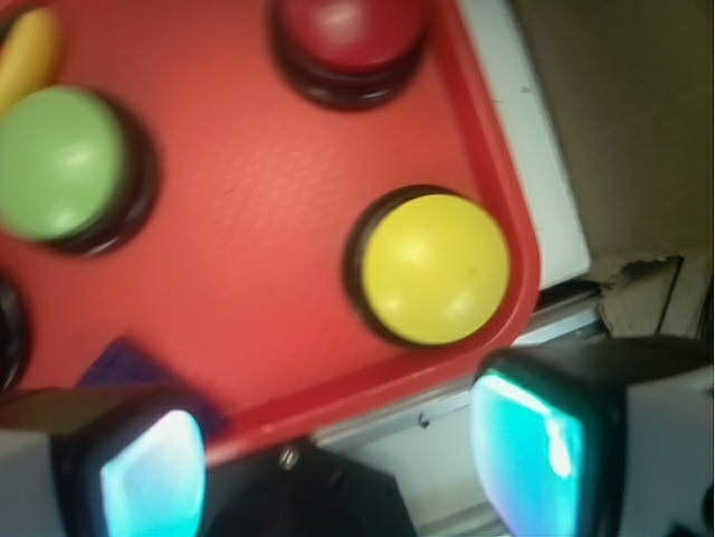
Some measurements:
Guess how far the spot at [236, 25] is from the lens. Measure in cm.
The spot at [236, 25] sits about 19.6 cm away.
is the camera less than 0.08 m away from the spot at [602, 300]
No.
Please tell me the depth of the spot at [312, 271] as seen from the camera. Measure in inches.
Somewhere near 8.0 in.
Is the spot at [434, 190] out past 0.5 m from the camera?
No.
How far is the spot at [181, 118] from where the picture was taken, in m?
It's 0.196 m away.
